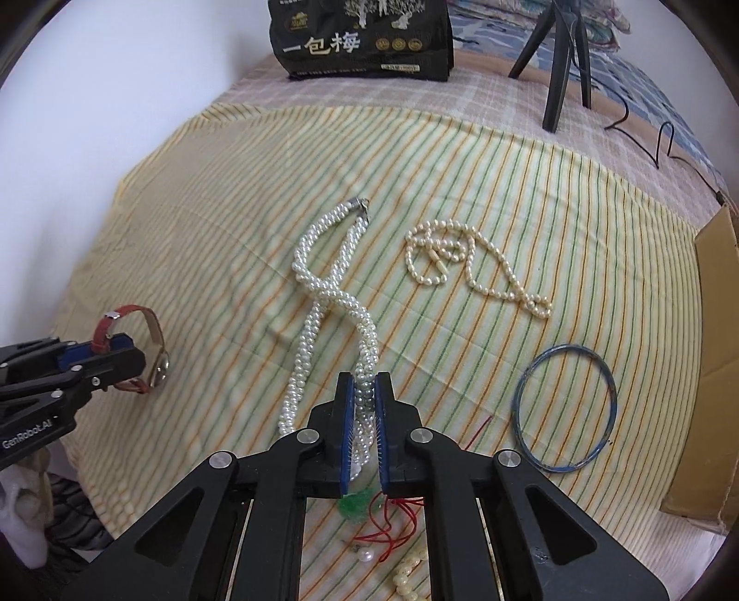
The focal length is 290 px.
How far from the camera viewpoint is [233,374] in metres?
0.153

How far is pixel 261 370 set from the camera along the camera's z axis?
0.496 feet

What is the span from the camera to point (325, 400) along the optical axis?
14.0 centimetres

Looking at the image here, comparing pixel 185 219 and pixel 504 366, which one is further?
pixel 185 219

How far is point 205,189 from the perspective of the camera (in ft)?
0.728

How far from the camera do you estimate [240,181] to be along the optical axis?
0.215 m

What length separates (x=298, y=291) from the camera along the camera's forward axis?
165 mm

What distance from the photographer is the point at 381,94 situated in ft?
0.805

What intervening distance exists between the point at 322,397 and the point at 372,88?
0.319 metres

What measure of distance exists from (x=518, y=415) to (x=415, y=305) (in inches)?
3.10

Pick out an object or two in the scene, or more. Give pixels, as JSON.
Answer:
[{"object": "cardboard box", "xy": [711, 370]}, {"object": "blue bangle", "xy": [566, 407]}, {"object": "thick twisted white pearl necklace", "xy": [323, 296]}, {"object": "thin cream pearl strand", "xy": [480, 258]}]

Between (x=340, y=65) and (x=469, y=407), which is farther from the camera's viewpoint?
(x=340, y=65)

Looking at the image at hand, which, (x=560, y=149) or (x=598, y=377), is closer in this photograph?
(x=598, y=377)

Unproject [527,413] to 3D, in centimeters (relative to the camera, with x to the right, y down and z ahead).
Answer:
(8.2, 5.3, 11.8)

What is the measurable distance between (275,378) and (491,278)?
0.434 feet

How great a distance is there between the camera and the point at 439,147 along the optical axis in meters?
0.194

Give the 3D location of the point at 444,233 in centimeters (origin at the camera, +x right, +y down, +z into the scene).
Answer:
(4.9, -4.5, 16.4)

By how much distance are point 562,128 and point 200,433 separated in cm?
40.8
